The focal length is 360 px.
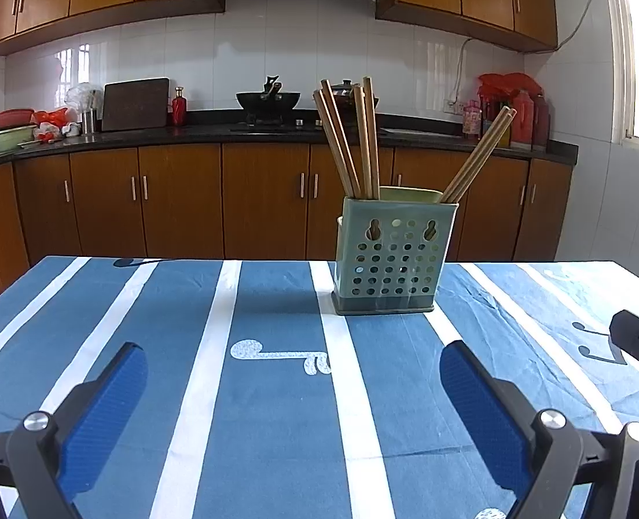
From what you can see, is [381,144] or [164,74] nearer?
[381,144]

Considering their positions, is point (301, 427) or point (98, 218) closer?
point (301, 427)

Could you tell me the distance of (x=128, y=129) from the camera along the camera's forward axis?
1.75m

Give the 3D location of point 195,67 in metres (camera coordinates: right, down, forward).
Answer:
(-0.706, -1.119, 1.764)

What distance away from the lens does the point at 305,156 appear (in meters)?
1.50

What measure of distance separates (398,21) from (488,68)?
70.7cm

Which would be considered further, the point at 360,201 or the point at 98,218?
the point at 98,218

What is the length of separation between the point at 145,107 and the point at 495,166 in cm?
195.0

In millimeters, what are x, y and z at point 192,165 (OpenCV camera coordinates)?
(-550, -408, 1443)

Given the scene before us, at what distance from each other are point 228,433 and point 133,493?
0.302 ft

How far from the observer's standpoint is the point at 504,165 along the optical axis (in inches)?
63.87

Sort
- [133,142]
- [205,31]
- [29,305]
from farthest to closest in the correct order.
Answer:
1. [205,31]
2. [133,142]
3. [29,305]

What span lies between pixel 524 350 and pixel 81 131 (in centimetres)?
233.4

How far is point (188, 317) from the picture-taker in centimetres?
39.7

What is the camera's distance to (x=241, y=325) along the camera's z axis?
1.295 feet

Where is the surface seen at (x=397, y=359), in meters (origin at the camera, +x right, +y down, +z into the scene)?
(0.083, 0.104, 0.356)

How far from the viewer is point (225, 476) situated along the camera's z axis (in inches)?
8.39

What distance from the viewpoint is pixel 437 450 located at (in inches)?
9.66

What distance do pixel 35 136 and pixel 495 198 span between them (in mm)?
2687

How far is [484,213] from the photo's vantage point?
1.72 m

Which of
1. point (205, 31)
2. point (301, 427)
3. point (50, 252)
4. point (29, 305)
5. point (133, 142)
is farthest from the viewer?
point (205, 31)

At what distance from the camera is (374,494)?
0.682 ft

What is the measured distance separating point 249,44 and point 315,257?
1286 millimetres
